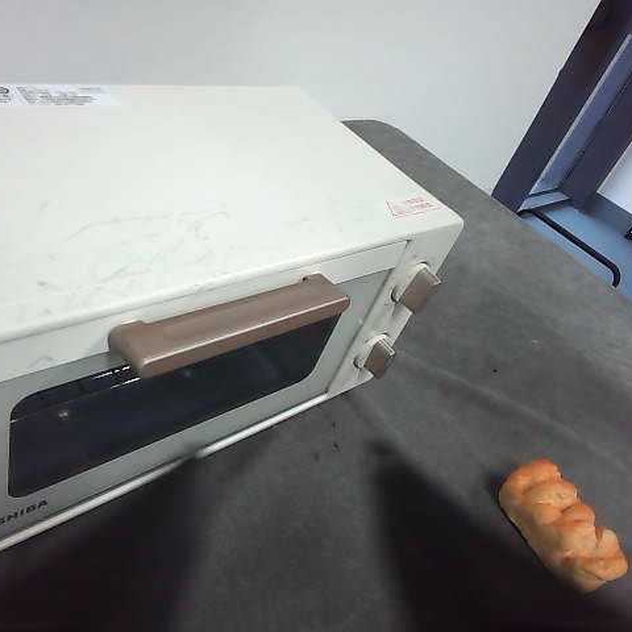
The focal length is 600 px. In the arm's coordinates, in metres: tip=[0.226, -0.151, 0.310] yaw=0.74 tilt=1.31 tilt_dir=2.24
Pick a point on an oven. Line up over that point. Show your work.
Oven: at (121, 198)
Going straight down, the gripper lands: below the picture
Gap right in the picture ~ -0.078 m
Gap up in the picture ~ 0.217 m
Picture right, in the arm's axes = (cos(yaw), sin(yaw)) = (cos(0.74), sin(0.74)) = (0.738, 0.674)
Picture up, in the arm's axes = (-sin(yaw), cos(yaw)) = (-0.674, 0.738)
Move = gap right * picture right + gap up * picture up = -0.078 * (0.738, 0.674) + 0.217 * (-0.674, 0.738) = (-0.204, 0.108) m
Goal = tip + move = (0.226, -0.151) + (-0.204, 0.108) = (0.022, -0.043) m
Distance to move = sqrt((-0.204)**2 + 0.108**2) = 0.231 m
Already lined up (within 0.02 m)? 0.231 >= 0.02, so no
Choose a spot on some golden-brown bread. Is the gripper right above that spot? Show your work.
Golden-brown bread: at (564, 522)
Going straight down, the gripper lands: below the picture
Gap right in the picture ~ 0.280 m
Gap up in the picture ~ 0.200 m
Picture right, in the arm's axes = (cos(yaw), sin(yaw)) = (cos(0.74), sin(0.74)) = (0.738, 0.674)
Picture up, in the arm's axes = (-sin(yaw), cos(yaw)) = (-0.674, 0.738)
Move = gap right * picture right + gap up * picture up = 0.280 * (0.738, 0.674) + 0.200 * (-0.674, 0.738) = (0.072, 0.336) m
Goal = tip + move = (0.226, -0.151) + (0.072, 0.336) = (0.298, 0.185) m
Distance to move = sqrt(0.072**2 + 0.336**2) = 0.344 m
Lined up (within 0.02 m)? 0.344 >= 0.02, so no
